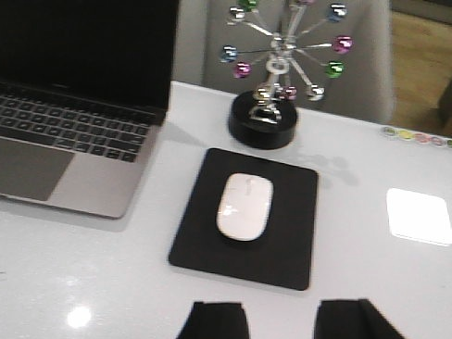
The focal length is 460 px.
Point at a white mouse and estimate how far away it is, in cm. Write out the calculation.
Location: (244, 207)
Opposite edges: (221, 201), (268, 213)
Size in the image = √((268 - 221)² + (213 - 201)²) = 49 px
Physical size ≈ 5.9 cm
Distance from the camera = focal length · physical size / size in the image = 460 · 5.9 / 49 = 55.4 cm
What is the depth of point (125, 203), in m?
0.535
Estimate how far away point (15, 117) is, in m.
0.593
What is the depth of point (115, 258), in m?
0.493
